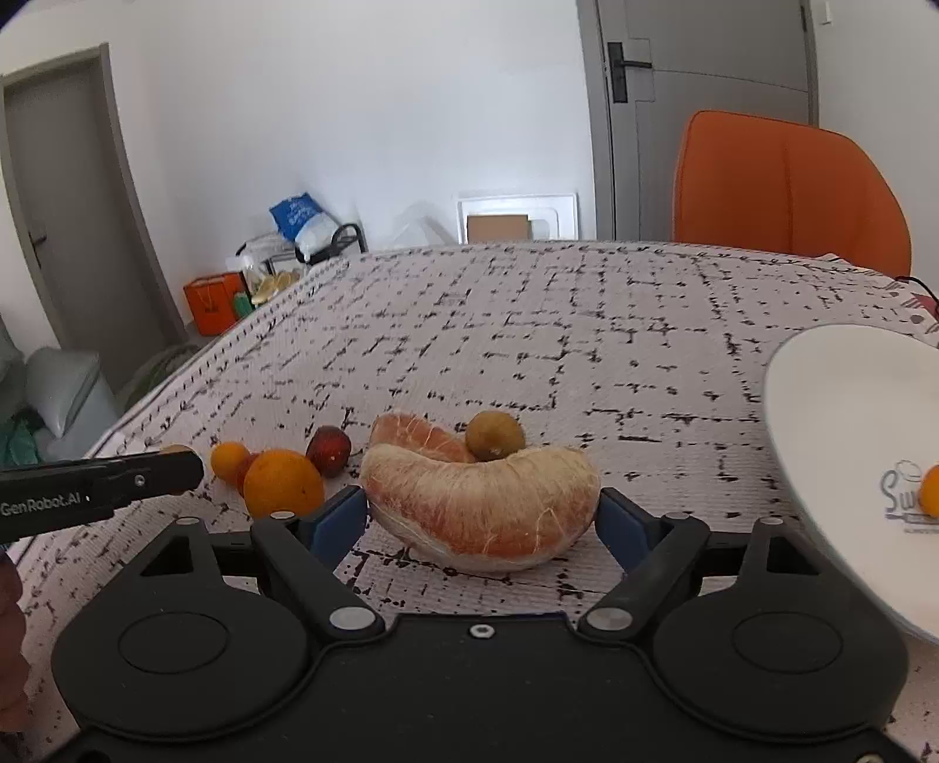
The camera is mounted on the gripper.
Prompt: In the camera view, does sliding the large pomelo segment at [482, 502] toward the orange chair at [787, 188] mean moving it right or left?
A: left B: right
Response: B: right

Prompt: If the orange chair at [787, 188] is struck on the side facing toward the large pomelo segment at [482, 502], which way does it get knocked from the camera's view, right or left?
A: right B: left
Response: A: right

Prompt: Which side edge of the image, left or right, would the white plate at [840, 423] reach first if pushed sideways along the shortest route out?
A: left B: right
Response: B: right

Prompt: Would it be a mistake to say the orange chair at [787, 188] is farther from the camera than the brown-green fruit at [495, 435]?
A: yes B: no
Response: B: no

